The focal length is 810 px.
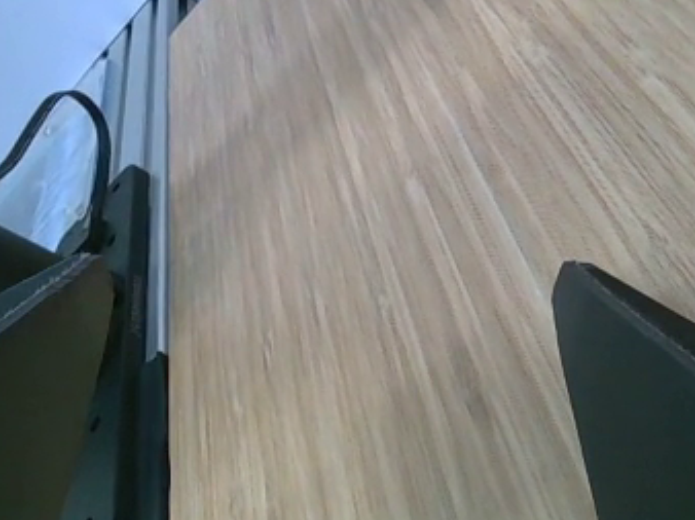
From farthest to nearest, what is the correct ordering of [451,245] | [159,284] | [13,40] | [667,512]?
[13,40] → [159,284] → [451,245] → [667,512]

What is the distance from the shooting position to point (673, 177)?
0.548 feet

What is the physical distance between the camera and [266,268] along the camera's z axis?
0.274 m

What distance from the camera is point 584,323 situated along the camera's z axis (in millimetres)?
134

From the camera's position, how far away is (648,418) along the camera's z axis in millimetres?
108

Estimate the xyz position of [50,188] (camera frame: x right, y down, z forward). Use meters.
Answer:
(-0.186, -0.045, 0.499)

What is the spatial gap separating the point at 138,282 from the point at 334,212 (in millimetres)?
111

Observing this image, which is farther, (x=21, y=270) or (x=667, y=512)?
(x=21, y=270)

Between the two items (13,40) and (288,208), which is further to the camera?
(13,40)

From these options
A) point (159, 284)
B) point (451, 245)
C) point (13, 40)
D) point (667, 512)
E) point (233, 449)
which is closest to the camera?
point (667, 512)

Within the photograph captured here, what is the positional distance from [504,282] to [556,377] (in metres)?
0.029

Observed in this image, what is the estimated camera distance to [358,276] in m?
0.234

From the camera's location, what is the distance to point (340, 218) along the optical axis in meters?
0.254

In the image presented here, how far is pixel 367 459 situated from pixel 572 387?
0.071 m

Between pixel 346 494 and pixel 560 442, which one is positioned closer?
pixel 560 442

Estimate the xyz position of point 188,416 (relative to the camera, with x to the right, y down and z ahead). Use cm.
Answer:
(-5.3, 5.1, 27.0)

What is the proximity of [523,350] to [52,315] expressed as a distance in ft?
0.326

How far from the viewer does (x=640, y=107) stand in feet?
0.594

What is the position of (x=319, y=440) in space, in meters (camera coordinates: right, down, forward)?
(-0.007, 0.047, 0.215)

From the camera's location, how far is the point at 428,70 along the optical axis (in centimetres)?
25.3

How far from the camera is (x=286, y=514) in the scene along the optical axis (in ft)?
0.696

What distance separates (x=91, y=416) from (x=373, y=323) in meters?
0.129

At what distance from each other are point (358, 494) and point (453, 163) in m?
0.090
